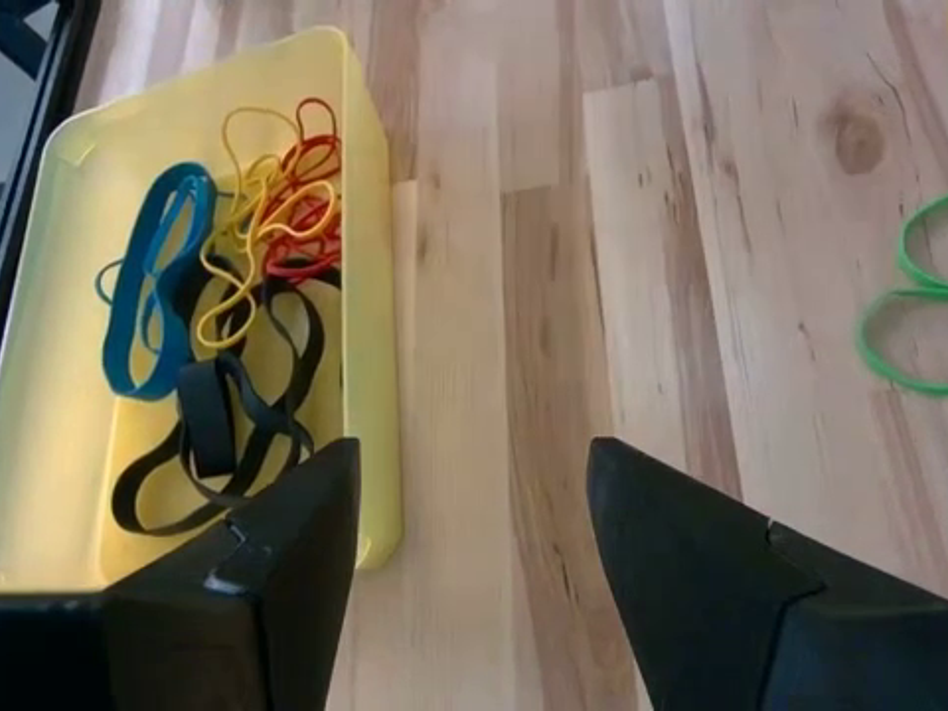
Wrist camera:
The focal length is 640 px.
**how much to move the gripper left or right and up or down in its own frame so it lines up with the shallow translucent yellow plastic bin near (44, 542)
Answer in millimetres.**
196 mm to the left, 131 mm down.

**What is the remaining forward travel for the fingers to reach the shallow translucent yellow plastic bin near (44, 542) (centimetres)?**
~16.0 cm.

